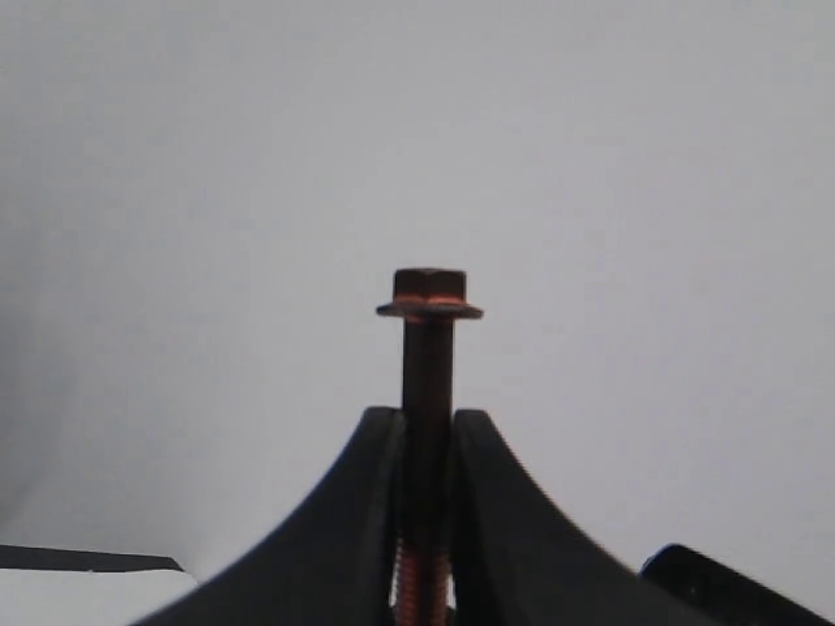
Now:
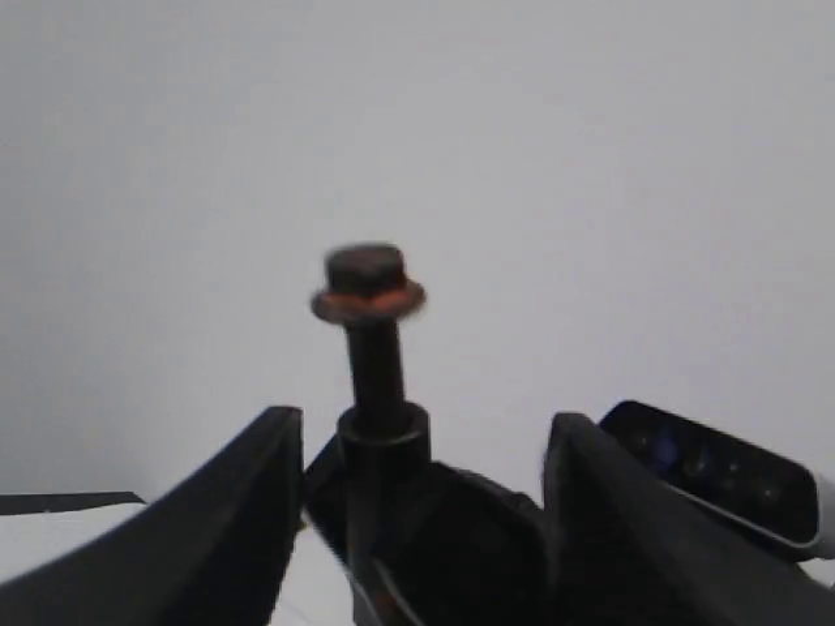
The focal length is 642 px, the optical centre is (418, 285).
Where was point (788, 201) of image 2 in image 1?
out of view
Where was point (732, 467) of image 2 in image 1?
moved
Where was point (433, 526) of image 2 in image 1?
moved
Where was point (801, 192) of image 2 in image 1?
out of view
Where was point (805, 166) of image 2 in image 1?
out of view
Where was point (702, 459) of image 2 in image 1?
moved
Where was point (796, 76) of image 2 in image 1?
out of view
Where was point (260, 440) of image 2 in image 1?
on the gripper
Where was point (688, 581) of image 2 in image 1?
on the gripper
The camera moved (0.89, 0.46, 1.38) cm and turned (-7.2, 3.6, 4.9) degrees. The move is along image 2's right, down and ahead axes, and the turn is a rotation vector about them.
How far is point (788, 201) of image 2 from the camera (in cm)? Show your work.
Match in image 1: out of view, so can't triangulate
Estimated depth ≈ 46.3 cm
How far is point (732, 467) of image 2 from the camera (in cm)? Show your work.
Match in image 1: it moved, so can't triangulate
Estimated depth ≈ 19.9 cm
